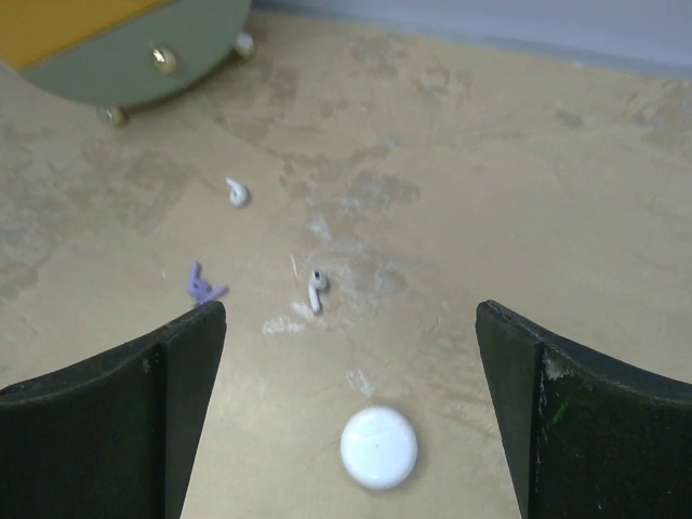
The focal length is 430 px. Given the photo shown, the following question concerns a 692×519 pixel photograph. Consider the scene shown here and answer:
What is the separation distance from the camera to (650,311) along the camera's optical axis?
297 millimetres

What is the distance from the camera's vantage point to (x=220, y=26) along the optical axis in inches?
15.48

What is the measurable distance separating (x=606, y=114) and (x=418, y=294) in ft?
0.775

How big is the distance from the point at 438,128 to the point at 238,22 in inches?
8.48

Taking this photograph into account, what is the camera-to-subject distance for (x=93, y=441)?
0.245 feet

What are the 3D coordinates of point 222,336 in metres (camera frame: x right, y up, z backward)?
(-0.046, -0.025, -0.148)

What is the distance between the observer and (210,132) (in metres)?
0.420

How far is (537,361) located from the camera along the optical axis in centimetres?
10.1

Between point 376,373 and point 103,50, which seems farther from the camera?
point 103,50

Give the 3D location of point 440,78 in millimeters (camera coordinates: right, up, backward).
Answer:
(85, 182, -410)

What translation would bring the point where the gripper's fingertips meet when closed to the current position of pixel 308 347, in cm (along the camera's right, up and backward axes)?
(-3.2, -4.6, -16.9)

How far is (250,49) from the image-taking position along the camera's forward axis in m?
0.446

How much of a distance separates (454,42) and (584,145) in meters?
0.170

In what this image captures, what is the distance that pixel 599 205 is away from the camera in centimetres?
33.4

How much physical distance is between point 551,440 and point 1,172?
0.550 meters

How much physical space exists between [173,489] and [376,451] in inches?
7.01

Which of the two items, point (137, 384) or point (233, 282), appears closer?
point (137, 384)

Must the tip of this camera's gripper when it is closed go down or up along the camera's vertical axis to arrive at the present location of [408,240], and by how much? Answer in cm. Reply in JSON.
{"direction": "up", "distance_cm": 3.6}

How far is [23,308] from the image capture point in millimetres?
365

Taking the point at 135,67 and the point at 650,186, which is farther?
the point at 135,67

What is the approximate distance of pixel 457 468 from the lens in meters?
0.273

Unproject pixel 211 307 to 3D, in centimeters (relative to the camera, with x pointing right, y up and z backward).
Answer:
(-4.6, -1.4, -13.7)

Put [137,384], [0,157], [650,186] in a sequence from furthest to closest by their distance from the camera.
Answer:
[0,157]
[650,186]
[137,384]

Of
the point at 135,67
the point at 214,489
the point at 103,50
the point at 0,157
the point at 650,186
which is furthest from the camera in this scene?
the point at 0,157

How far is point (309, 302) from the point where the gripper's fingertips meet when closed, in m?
0.186

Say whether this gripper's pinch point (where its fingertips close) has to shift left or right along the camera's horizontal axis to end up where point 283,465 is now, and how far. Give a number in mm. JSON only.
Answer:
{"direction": "left", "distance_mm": 46}

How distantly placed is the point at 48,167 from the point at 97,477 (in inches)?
18.28
